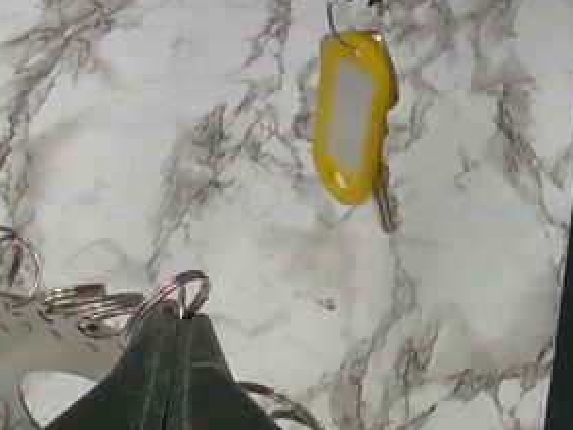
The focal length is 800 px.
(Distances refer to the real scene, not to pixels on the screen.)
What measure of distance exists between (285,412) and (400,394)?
5.4 cm

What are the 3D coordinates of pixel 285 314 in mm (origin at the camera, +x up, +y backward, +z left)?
(-48, -391, 1)

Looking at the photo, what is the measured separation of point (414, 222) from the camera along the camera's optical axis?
1.434 feet

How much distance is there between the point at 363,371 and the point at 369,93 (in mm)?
207

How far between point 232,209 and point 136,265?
62mm

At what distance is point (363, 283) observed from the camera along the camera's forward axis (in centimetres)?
40.7

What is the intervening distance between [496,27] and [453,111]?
0.319 feet

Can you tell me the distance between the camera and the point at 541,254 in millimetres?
429

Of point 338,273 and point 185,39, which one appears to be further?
point 185,39

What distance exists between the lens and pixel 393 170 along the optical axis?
18.18 inches

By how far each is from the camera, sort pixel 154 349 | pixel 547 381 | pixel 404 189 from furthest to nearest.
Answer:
pixel 404 189 > pixel 547 381 > pixel 154 349

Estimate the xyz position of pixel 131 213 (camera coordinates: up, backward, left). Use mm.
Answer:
(0, -424, 83)

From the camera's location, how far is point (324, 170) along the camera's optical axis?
0.698 ft

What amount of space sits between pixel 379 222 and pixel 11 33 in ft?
0.899

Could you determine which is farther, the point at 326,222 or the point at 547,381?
the point at 326,222

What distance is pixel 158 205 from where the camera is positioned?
429 millimetres

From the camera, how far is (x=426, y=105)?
0.501 m

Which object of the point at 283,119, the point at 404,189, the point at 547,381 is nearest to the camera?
the point at 547,381

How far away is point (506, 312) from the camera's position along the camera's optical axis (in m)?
0.403

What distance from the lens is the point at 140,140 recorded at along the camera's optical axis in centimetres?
46.0

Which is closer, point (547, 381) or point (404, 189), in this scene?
point (547, 381)

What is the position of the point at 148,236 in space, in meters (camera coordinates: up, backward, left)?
(-0.011, -0.414, 0.072)

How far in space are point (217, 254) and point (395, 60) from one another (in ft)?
0.651
